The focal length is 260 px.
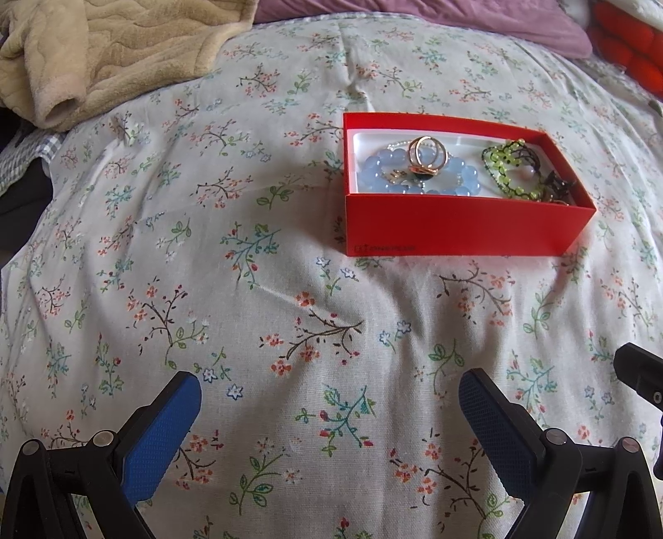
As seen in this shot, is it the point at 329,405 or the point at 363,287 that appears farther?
the point at 363,287

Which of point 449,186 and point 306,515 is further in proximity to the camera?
point 449,186

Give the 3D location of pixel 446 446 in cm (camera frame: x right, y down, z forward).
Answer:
(6.4, 9.2, 14.0)

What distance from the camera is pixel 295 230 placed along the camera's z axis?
21.0cm

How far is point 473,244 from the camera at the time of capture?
187 millimetres

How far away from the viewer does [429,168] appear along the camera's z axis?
0.185 meters

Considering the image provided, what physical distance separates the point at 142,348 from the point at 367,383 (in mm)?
152

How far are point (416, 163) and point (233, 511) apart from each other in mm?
242

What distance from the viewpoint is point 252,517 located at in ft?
0.398

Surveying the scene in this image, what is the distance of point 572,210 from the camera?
151 mm

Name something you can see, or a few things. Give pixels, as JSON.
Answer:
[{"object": "gold rings", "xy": [427, 156]}, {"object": "blue bead bracelet", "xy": [419, 176]}]

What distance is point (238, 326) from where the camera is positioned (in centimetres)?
18.0

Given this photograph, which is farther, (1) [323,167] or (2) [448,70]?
(2) [448,70]

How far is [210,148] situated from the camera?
0.269 m

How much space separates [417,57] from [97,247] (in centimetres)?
44.1

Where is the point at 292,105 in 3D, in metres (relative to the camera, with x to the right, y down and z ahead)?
(-0.043, -0.190, 0.294)

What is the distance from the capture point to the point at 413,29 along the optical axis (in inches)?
13.41

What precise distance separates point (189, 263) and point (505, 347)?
224 millimetres
